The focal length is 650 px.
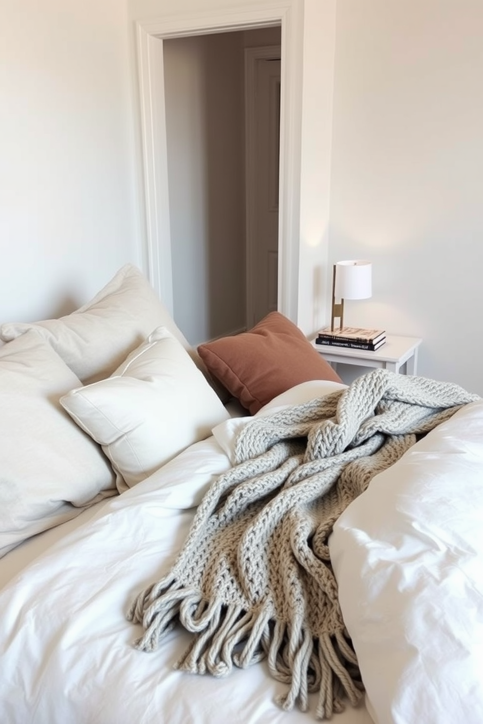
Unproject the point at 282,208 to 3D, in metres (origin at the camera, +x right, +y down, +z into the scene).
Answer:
(0.19, -0.70, 2.96)

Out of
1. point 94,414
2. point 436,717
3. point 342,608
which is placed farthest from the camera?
point 94,414

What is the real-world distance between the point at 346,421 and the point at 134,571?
23.1 inches

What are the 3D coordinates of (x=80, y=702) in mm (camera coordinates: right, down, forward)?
(-245, 519, 984)

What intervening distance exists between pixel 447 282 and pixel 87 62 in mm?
1890

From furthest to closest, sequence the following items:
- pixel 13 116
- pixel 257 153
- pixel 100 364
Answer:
pixel 257 153, pixel 13 116, pixel 100 364

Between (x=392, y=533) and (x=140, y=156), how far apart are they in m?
2.60

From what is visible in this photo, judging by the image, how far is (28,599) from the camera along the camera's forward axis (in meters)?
1.11

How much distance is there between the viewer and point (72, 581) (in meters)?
1.14

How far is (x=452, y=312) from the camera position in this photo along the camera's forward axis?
3053 millimetres

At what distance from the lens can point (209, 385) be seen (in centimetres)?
190

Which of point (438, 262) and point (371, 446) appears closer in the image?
point (371, 446)

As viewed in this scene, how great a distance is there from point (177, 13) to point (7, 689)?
2859mm

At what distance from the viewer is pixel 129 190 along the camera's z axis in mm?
3186

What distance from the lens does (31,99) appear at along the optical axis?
249cm

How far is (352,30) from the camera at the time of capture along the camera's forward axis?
2939 millimetres

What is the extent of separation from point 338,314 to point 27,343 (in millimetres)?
1745

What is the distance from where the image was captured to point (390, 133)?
2980 mm

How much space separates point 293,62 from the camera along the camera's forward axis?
277 centimetres

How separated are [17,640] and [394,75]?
276 cm

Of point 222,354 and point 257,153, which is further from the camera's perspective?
point 257,153

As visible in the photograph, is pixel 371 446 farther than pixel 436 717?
Yes

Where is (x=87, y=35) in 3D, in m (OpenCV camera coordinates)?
(-0.66, -1.41, 2.78)
